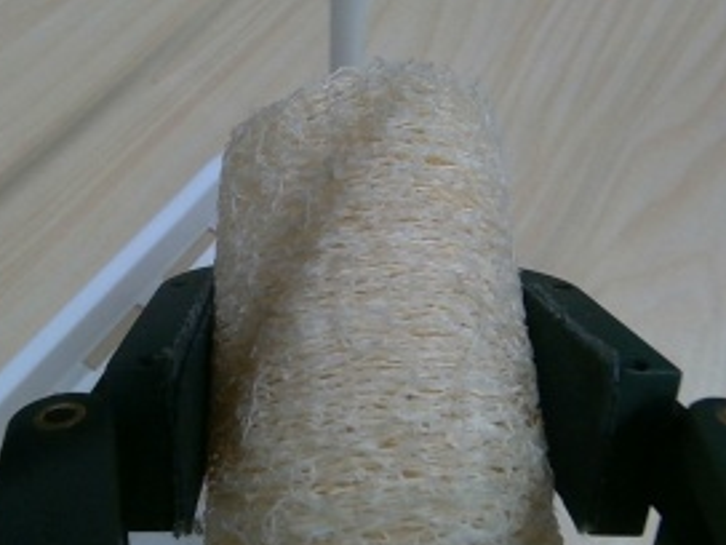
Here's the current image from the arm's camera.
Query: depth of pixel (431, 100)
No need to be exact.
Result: 3 in
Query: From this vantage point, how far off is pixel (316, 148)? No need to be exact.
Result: 3 in
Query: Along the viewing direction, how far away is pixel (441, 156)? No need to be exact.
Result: 3 in
